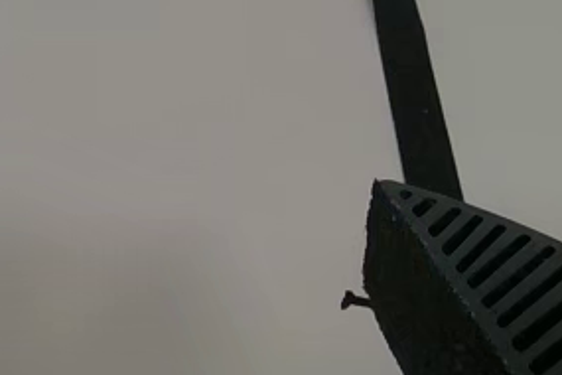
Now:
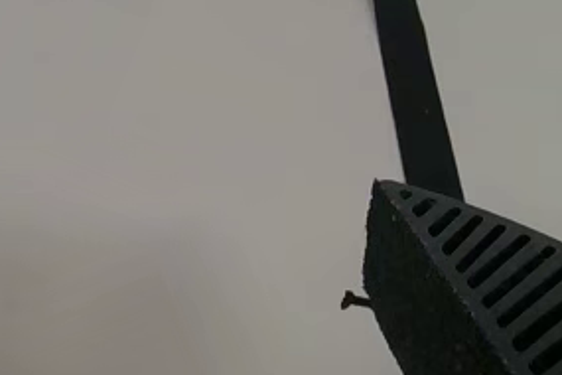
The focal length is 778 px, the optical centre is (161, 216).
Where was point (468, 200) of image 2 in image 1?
[467, 200]
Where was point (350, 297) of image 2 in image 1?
[350, 297]
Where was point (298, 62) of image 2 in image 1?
[298, 63]
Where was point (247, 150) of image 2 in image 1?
[247, 152]
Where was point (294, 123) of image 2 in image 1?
[294, 124]
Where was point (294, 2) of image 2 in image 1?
[294, 3]
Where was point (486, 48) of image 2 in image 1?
[485, 49]
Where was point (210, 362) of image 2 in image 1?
[210, 363]
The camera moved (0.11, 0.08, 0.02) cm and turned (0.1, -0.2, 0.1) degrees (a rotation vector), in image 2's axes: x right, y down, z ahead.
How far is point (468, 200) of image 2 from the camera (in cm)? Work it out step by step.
Match in image 1: (467, 200)
Lens distortion: small
Corrected for the turn = (467, 200) rotated by (-0.1, 0.2, -0.1) degrees = (470, 201)
Shift in x = 470 - 468 = 2 px, too small to triangulate
Depth ≈ 34.1 cm
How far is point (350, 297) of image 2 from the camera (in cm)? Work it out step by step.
Match in image 1: (350, 297)
Lens distortion: small
Corrected for the turn = (350, 297) rotated by (-0.1, 0.2, -0.1) degrees = (353, 298)
Shift in x = 353 - 350 = 3 px, too small to triangulate
Depth ≈ 30.0 cm
